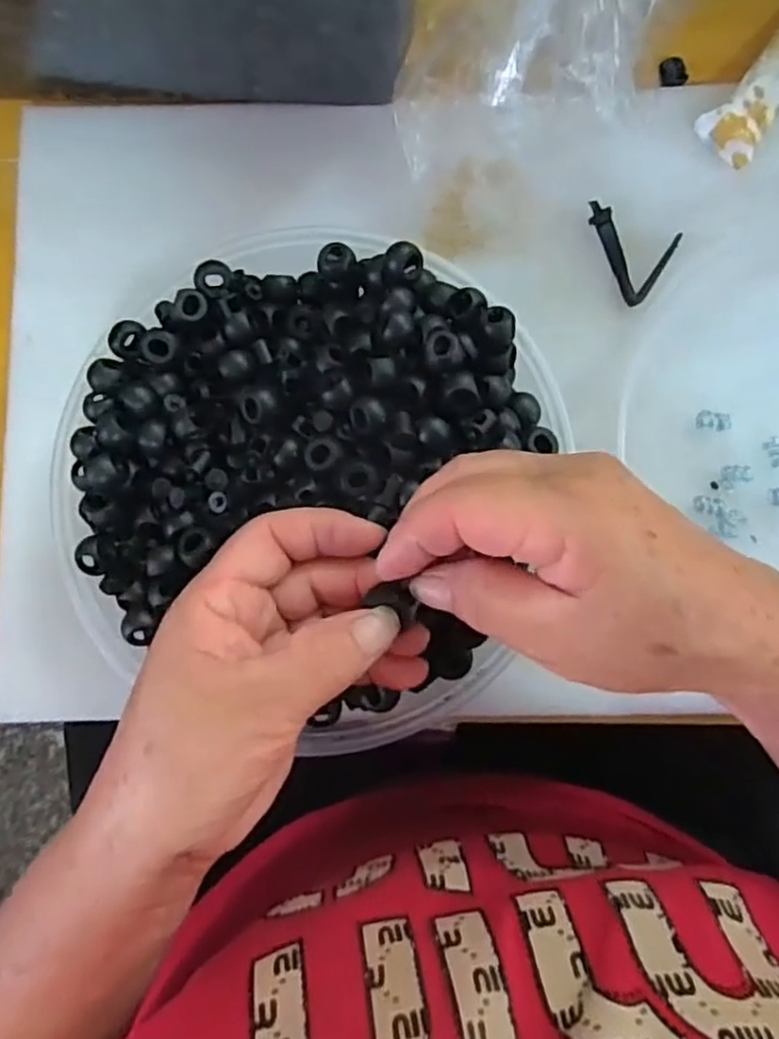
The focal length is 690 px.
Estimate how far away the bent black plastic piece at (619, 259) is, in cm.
35.2
